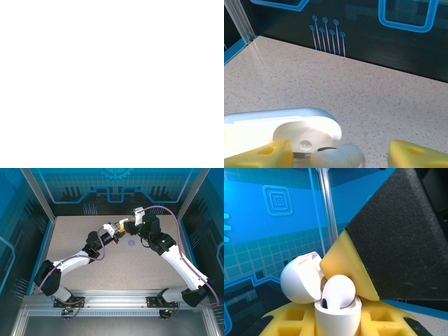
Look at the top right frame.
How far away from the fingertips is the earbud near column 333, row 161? 0.2in from the fingertips.
